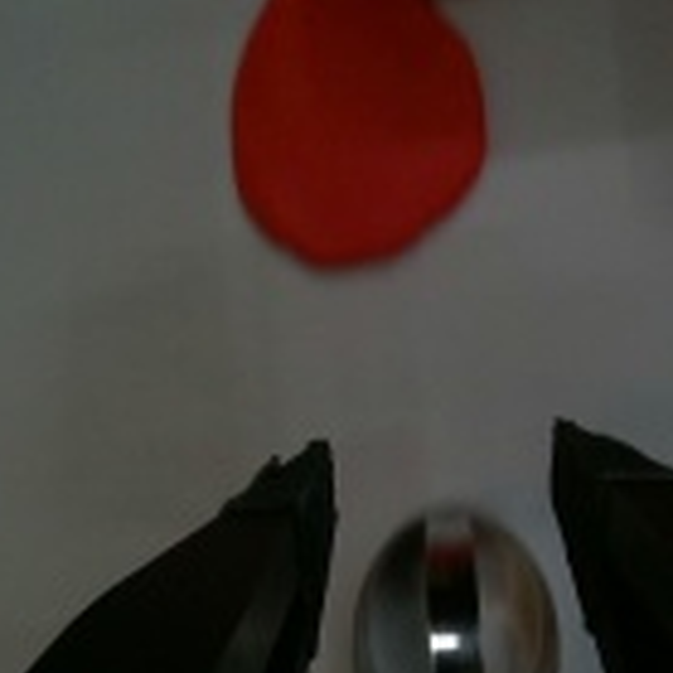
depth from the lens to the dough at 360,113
9.3 in.
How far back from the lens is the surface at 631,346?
8.7 in.
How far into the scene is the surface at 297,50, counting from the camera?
9.5 in.
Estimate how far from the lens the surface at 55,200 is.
9.9 in.
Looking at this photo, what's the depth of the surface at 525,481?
8.8 in.
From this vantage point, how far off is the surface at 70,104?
10.0 in.
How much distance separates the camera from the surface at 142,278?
9.7 in.
